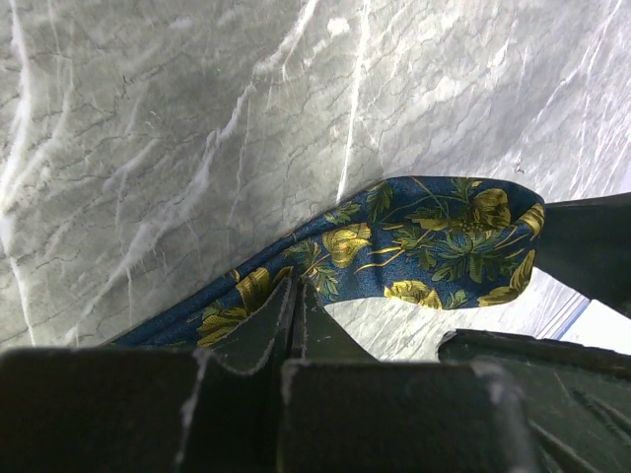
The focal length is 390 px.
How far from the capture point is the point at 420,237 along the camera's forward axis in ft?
0.479

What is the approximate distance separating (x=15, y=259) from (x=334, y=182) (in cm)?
10.2

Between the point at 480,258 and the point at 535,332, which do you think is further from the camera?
the point at 535,332

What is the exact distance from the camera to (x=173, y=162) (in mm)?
108

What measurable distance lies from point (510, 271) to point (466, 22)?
0.106 meters

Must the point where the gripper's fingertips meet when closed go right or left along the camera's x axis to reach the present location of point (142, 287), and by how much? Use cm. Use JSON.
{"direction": "left", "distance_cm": 4.6}

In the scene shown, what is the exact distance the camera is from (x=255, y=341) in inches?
3.31

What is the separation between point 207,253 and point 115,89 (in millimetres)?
55

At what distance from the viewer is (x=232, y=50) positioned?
0.106m

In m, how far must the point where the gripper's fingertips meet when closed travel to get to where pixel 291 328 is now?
0.054

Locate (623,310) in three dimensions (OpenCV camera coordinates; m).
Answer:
(0.130, 0.030, 0.160)

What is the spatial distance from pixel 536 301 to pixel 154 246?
40.4 cm

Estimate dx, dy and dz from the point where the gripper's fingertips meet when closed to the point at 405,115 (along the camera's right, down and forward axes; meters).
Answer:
(0.044, -0.069, 0.011)

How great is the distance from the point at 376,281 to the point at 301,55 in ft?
0.288

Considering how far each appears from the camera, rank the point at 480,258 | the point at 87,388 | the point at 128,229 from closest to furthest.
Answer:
the point at 87,388 → the point at 128,229 → the point at 480,258

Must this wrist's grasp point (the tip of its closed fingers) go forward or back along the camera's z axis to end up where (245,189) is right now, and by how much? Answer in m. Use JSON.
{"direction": "back", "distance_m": 0.023}

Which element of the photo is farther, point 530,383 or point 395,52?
point 395,52

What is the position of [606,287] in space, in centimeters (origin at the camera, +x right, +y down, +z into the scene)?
(12.1, 2.0, 15.8)

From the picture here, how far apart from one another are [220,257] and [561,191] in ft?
0.999

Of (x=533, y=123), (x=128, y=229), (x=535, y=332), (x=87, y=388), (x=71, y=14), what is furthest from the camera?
(x=535, y=332)

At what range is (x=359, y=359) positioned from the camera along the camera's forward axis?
75 millimetres

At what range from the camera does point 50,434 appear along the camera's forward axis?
0.030 metres

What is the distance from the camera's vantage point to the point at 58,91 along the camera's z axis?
0.086 m

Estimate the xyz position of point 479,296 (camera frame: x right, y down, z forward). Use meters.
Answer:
(0.062, 0.021, 0.143)

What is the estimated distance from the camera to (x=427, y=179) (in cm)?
16.1

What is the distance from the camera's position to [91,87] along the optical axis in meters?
0.089
